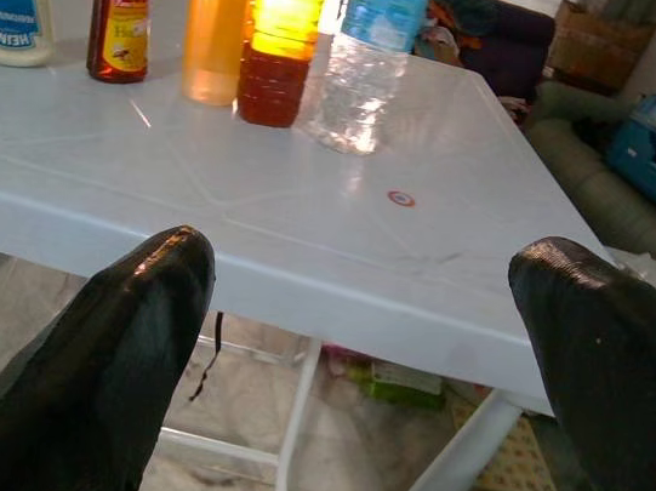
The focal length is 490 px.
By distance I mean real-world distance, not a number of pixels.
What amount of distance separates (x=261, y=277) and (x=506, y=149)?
0.389m

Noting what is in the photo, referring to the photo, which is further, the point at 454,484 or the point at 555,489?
the point at 555,489

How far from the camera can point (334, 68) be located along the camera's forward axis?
402 millimetres

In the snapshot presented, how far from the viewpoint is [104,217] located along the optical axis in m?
0.255

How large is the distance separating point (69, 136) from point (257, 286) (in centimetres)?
17.5

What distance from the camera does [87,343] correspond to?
62mm

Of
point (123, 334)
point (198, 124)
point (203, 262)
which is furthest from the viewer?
point (198, 124)

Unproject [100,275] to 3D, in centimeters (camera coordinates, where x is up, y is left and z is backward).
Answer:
(-0.5, 3.5, -7.6)

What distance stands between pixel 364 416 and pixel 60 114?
35.78 inches

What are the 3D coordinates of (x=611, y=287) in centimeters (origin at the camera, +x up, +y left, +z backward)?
(-0.6, -4.4, -7.7)

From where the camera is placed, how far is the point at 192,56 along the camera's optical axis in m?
0.420

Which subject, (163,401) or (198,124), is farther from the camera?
(198,124)

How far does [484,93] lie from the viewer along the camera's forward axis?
0.768m

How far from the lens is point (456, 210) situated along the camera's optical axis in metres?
0.375

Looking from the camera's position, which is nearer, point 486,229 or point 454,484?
point 486,229

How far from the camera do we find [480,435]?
0.728m

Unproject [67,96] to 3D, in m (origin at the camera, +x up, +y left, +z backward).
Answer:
(0.115, 0.201, -0.372)

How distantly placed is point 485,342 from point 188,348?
0.657 ft

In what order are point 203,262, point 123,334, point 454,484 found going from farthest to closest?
point 454,484
point 203,262
point 123,334

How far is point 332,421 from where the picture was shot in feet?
3.429

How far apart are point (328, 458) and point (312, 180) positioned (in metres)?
0.770

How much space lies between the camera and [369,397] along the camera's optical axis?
44.28 inches

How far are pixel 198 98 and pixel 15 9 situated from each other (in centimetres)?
15.0
